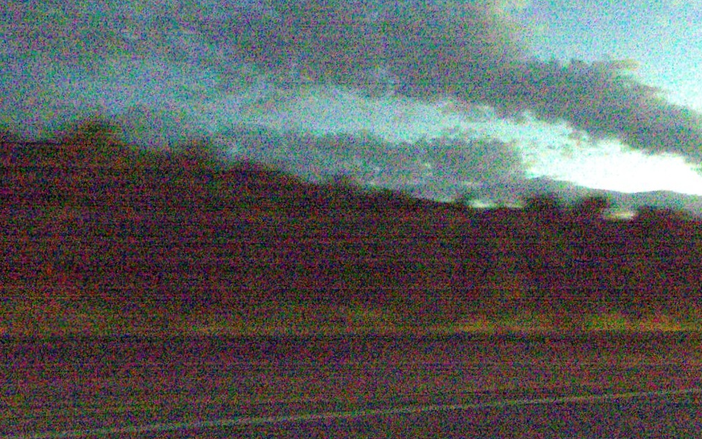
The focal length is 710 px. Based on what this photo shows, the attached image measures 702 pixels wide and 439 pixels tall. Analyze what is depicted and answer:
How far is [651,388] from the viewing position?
11.7 metres

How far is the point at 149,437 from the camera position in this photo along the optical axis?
7.28 m

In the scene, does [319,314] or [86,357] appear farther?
[319,314]

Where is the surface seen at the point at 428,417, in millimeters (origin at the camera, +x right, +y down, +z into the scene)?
(973, 2381, 8625)

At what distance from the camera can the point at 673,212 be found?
5382 centimetres

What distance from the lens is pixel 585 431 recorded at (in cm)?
782

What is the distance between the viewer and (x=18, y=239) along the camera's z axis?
31607mm

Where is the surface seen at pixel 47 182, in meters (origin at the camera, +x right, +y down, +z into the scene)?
(-13.67, -1.48, 33.92)

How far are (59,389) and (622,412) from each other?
7.21m

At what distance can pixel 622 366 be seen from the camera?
12.7m

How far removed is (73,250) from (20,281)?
3301 mm

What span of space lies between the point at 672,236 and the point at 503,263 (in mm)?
18924

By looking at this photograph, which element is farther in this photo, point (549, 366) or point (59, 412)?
point (549, 366)

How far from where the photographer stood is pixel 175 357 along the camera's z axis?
9.35 meters

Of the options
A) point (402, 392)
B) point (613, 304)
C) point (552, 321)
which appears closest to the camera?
point (402, 392)

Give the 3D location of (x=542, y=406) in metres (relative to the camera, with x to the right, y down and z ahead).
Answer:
(2.72, 2.54, 9.60)

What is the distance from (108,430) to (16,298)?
86.3 feet

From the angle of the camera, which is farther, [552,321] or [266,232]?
[552,321]

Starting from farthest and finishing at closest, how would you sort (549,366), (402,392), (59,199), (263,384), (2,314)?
(59,199), (2,314), (549,366), (402,392), (263,384)

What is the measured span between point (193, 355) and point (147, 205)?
85.1 feet

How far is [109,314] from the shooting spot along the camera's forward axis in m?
31.6

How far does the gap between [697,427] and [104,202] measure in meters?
29.9

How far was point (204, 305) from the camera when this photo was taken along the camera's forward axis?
34295 millimetres
